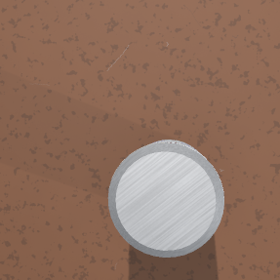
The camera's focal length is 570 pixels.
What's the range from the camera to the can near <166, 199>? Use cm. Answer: roughly 26.2 cm
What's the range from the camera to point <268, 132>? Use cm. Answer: roughly 39.1 cm
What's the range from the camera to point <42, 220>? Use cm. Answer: roughly 40.2 cm
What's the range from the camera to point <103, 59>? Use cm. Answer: roughly 39.8 cm
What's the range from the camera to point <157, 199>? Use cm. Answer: roughly 26.2 cm
